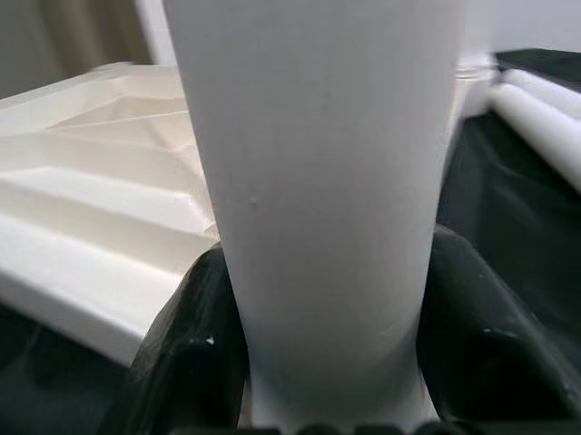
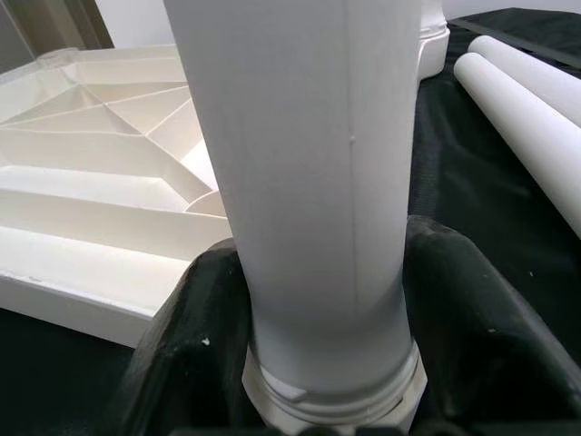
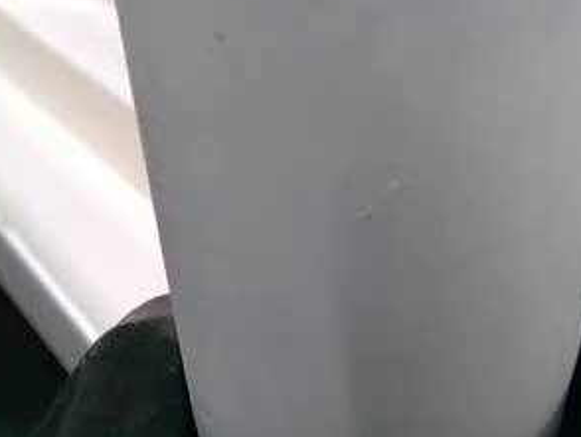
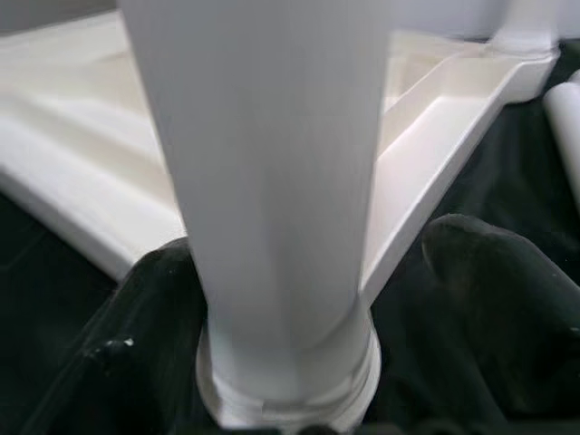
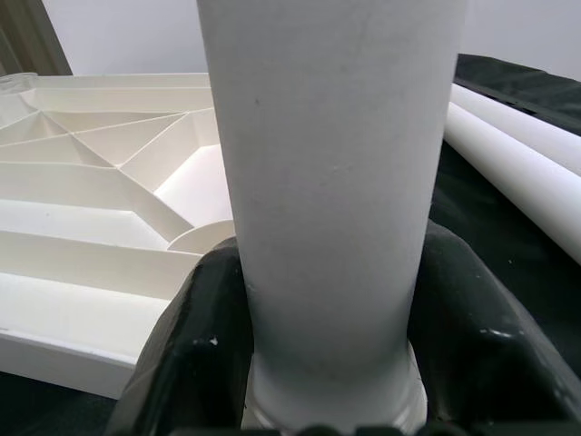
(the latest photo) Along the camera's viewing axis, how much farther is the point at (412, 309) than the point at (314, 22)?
roughly 2.3 cm

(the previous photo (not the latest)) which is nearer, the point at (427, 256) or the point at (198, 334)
the point at (198, 334)

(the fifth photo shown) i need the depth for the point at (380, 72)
roughly 4.9 cm

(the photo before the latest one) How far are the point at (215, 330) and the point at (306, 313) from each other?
roughly 2.2 cm

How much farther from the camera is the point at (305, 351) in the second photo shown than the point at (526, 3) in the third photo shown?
2.7 cm

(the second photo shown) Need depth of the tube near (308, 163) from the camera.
roughly 5.7 cm

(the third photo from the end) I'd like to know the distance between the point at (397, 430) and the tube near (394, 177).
roughly 1.9 cm

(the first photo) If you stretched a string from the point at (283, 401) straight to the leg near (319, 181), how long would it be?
roughly 4.4 cm

